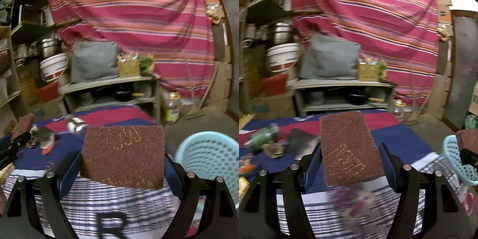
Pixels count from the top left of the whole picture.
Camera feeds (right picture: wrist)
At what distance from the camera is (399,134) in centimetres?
36.8

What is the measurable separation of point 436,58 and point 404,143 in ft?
5.421

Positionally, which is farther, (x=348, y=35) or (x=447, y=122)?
(x=447, y=122)

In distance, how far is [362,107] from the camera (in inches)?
35.34

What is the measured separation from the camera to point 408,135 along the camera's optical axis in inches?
14.42

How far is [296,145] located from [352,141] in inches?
8.15

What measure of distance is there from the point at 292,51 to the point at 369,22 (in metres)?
0.799

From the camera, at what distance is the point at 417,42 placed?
3.461 feet

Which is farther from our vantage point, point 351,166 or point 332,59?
point 332,59

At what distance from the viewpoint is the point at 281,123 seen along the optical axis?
37.8cm

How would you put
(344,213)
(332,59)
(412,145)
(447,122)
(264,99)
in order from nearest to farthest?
(344,213) < (412,145) < (264,99) < (332,59) < (447,122)

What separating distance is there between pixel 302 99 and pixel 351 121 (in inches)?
30.86

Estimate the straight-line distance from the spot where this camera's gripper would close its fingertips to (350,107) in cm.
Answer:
76.3

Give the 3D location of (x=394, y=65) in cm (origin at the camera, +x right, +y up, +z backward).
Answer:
(44.3, 63.6, -118.7)

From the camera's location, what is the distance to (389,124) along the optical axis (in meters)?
0.416

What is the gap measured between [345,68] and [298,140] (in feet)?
2.187

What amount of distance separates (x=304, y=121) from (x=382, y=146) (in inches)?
14.48

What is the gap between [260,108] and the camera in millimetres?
547

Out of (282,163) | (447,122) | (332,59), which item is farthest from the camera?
(447,122)

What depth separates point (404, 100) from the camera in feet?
4.623

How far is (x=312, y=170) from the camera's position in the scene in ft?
0.241

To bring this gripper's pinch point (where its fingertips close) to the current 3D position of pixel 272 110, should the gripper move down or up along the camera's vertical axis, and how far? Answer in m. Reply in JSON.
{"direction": "up", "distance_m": 0.086}

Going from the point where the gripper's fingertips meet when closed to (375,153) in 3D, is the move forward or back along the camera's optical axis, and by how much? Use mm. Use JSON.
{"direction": "back", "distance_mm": 20}

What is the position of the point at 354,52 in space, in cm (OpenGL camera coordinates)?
(-2.3, 48.6, -72.5)

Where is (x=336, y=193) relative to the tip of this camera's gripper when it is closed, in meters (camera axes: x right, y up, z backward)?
(-0.031, -0.116, -0.059)

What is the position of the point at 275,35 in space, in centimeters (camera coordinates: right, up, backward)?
(-64.7, 67.2, -53.4)

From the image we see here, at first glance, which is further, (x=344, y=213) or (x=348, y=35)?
(x=348, y=35)
